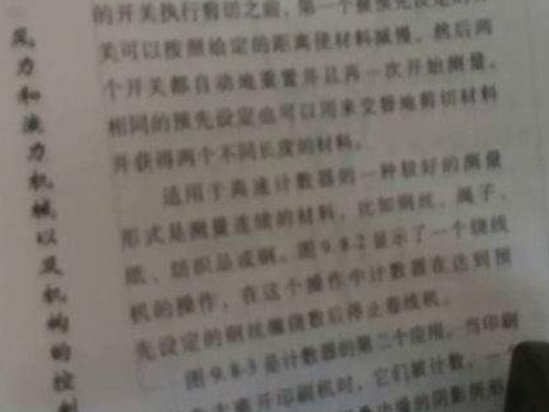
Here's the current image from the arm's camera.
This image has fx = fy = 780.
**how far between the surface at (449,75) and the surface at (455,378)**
roughly 0.048 m

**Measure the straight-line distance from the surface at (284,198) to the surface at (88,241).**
roughly 0.029 m

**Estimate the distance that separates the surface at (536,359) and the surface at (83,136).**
roughly 0.069 m

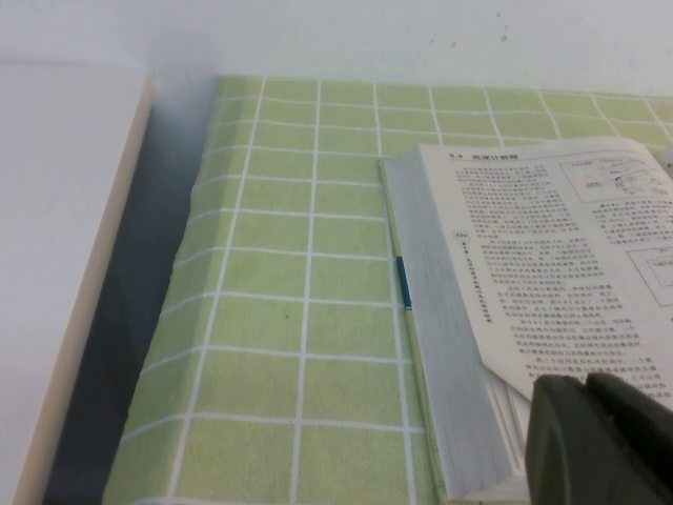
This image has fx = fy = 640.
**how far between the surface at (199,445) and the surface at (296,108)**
roughly 0.319 m

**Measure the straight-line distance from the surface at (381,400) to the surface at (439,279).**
roughly 0.080 m

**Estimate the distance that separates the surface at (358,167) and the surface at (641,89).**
roughly 0.298 m

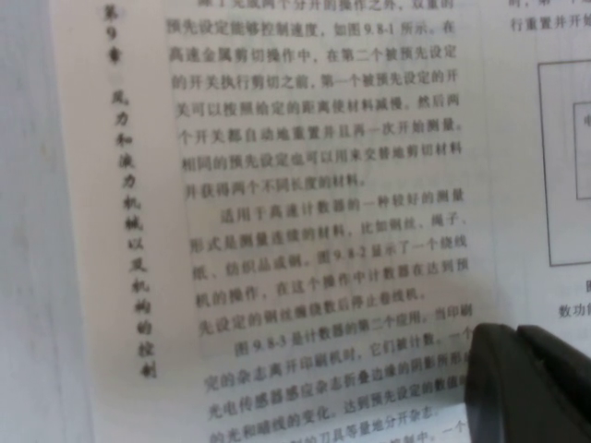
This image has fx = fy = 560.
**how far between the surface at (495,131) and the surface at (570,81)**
roughly 0.023 m

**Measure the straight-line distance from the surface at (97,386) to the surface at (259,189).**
roughly 0.049 m

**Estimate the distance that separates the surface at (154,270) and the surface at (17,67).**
roughly 0.046 m

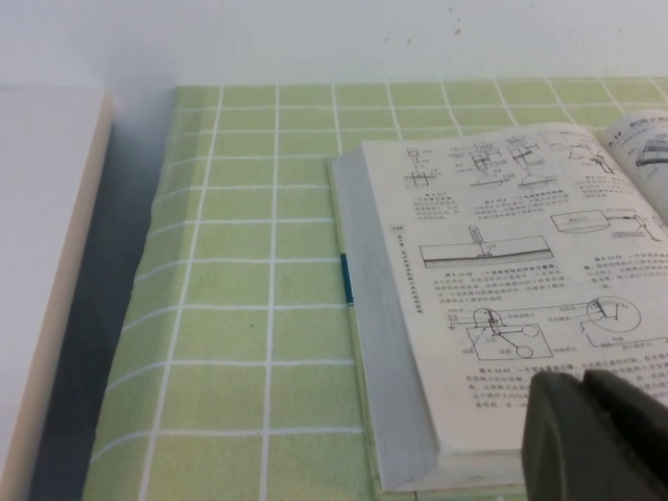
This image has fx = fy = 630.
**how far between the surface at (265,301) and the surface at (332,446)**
roughly 0.099 m

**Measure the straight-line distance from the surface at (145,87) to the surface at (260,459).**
roughly 0.398 m

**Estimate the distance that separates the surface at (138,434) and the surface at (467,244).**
roughly 0.203 m

